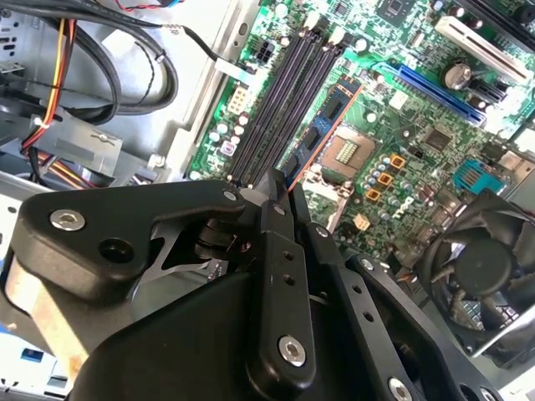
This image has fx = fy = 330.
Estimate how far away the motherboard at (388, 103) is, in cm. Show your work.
Physical size ≈ 23.6 cm
Endpoints: (247, 40), (504, 156)
Apparent size = √((504 − 247)² + (156 − 40)²) = 282 px
Distance = focal length × physical size / apparent size = 330 × 23.6 / 282 = 27.6 cm
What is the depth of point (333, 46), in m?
0.240
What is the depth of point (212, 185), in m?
0.109
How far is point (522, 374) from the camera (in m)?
0.206
